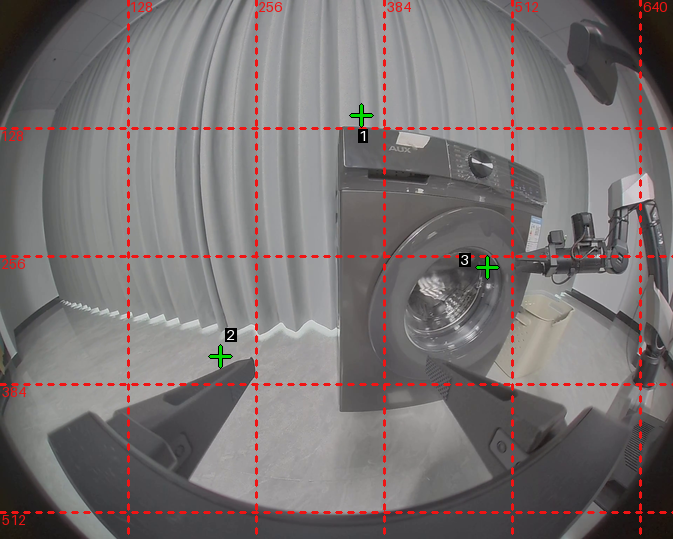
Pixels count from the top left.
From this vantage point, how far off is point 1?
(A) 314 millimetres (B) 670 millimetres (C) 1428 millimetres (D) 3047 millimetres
B
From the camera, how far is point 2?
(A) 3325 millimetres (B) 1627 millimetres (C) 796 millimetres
C
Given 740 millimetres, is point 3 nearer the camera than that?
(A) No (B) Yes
B
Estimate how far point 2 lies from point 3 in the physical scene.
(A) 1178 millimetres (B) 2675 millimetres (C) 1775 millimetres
A
